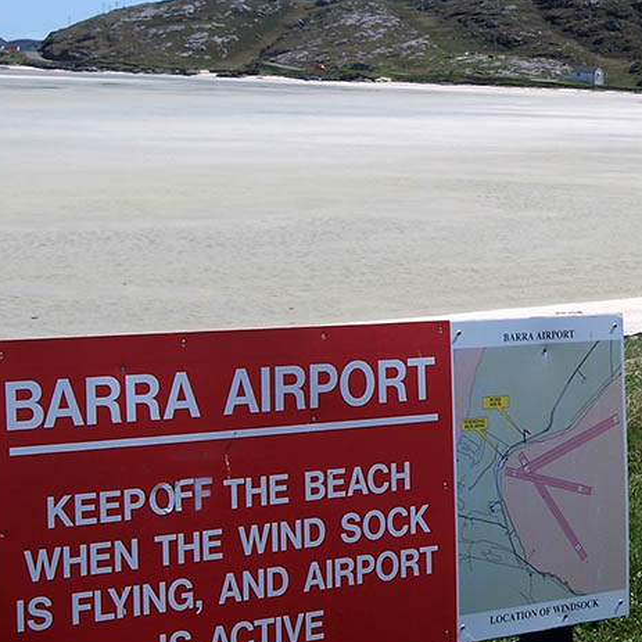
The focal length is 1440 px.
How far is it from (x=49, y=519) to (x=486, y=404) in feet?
2.95

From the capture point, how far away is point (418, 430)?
9.20 feet

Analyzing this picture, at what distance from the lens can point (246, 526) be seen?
2.64 m

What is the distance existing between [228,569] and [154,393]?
1.17 ft

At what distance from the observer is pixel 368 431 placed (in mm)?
2752

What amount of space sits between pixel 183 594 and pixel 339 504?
0.34m

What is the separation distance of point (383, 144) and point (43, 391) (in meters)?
29.9

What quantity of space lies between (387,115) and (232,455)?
47.8 m

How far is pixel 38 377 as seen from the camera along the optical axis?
2.46 metres

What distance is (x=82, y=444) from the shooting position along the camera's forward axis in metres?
2.50

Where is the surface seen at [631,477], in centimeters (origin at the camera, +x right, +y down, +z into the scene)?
(123, 62, 563)

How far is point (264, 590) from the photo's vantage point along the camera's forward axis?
2.67 m

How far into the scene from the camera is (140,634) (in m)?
2.57

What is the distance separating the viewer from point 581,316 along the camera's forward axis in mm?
3085

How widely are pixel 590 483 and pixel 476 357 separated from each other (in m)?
0.39

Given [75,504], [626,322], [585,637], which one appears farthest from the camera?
[626,322]

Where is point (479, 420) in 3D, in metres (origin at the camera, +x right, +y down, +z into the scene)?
(0.32, 0.20, 2.87)

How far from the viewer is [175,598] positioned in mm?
2594

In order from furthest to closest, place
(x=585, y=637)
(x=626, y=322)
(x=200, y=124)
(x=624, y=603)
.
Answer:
(x=200, y=124) > (x=626, y=322) > (x=585, y=637) > (x=624, y=603)

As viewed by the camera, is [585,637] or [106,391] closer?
[106,391]

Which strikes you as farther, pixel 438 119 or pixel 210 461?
pixel 438 119

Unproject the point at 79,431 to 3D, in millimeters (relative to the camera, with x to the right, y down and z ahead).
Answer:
(-411, 190, 2492)

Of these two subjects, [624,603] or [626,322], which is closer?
[624,603]
